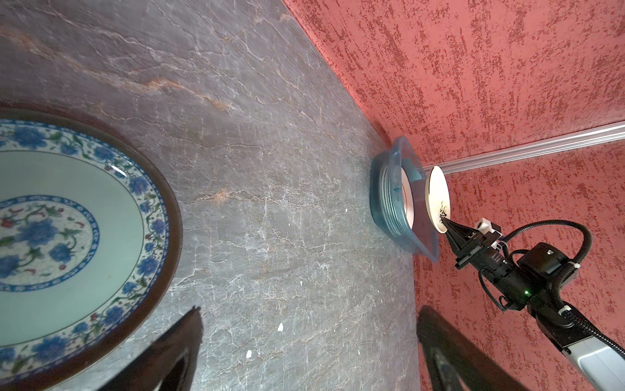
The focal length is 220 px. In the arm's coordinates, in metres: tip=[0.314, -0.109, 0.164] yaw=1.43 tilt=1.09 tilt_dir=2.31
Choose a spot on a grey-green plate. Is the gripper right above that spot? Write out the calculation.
Grey-green plate: at (67, 237)
Going straight down, the gripper lands at: (165, 293)
Gap right in the picture ~ -0.066 m
Gap up in the picture ~ 0.039 m
Picture right, in the arm's axes = (cos(yaw), sin(yaw)) = (cos(1.43), sin(1.43)) = (0.140, 0.990)
Picture up, in the arm's axes = (-sin(yaw), cos(yaw)) = (-0.990, 0.140)
Move = gap right * picture right + gap up * picture up = -0.066 * (0.140, 0.990) + 0.039 * (-0.990, 0.140) = (-0.048, -0.060) m
Goal = tip + move = (0.314, -0.109) + (-0.048, -0.060) = (0.266, -0.169) m
Length of the move = sqrt((-0.048)**2 + (-0.060)**2) = 0.077 m
Lined up (within 0.02 m)? 0.077 >= 0.02, so no
